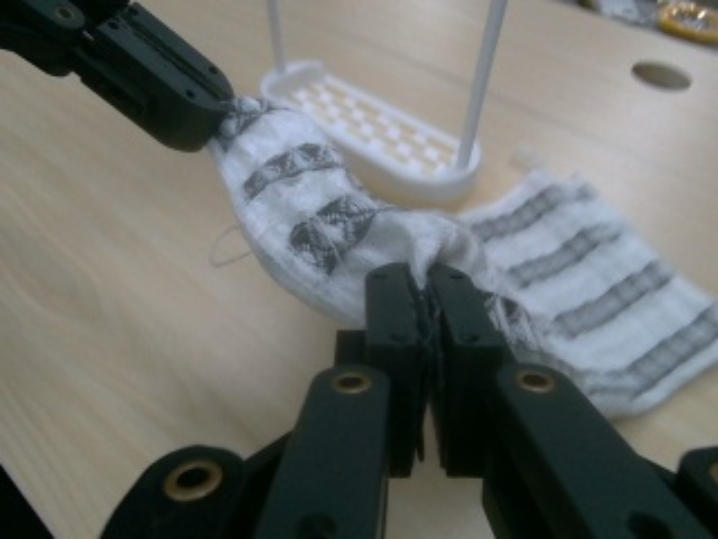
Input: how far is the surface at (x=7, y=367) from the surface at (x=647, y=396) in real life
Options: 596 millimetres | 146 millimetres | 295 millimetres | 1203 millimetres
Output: 295 millimetres
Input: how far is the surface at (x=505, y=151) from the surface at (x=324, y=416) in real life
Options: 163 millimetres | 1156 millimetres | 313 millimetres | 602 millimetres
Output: 313 millimetres
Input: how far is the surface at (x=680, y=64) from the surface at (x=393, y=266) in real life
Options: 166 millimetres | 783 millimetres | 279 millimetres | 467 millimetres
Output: 467 millimetres
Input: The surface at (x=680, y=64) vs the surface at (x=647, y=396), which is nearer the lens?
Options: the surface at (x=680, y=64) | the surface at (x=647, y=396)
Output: the surface at (x=647, y=396)
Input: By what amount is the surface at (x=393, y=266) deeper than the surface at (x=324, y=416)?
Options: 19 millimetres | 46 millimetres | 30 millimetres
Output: 46 millimetres
